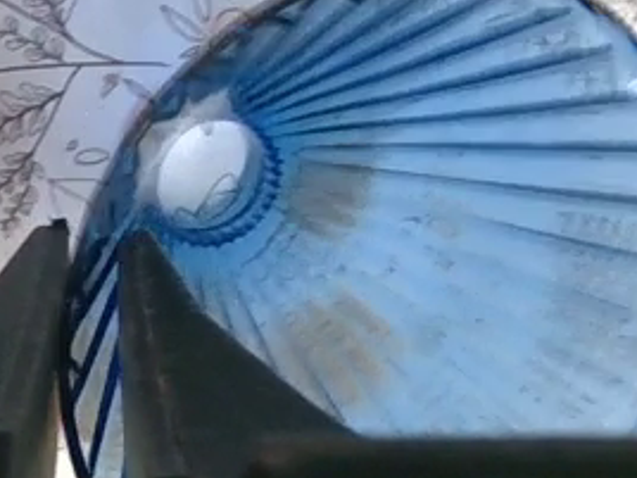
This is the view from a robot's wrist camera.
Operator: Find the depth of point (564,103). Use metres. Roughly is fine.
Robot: Roughly 0.17 metres.
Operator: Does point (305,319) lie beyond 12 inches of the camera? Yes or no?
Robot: no
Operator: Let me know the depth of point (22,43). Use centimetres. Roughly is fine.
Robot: Close to 18 centimetres.
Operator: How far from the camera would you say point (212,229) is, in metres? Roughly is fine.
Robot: Maybe 0.21 metres.
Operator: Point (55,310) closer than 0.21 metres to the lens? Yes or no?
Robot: yes
